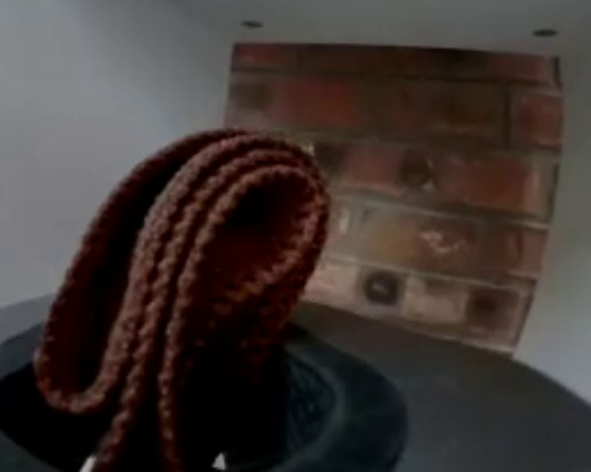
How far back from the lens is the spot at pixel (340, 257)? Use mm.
372 mm.
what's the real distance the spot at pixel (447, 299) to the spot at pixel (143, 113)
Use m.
0.324 m.
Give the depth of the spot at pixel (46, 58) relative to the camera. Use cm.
9.7 cm.
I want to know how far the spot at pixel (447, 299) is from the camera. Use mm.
360 mm.
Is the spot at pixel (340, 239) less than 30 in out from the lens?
Yes.
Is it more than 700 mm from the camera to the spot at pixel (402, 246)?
No.
